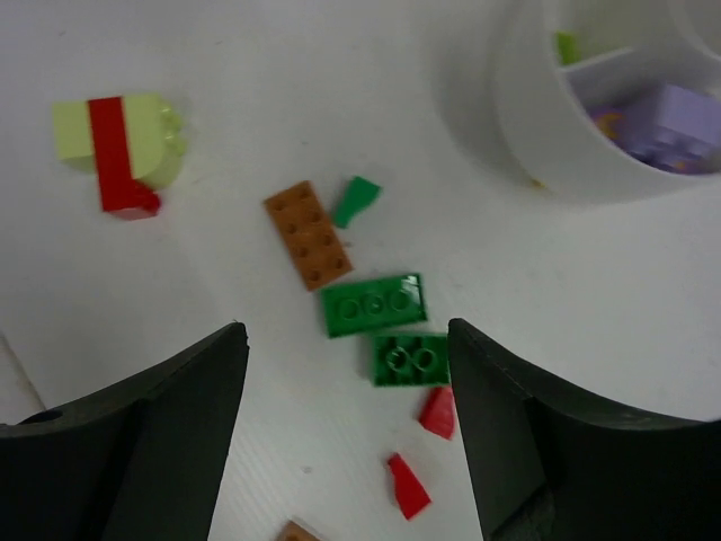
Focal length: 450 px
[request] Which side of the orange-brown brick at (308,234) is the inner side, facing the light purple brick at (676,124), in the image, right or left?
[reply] right
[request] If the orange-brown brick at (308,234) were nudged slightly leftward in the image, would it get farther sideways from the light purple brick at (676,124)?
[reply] yes
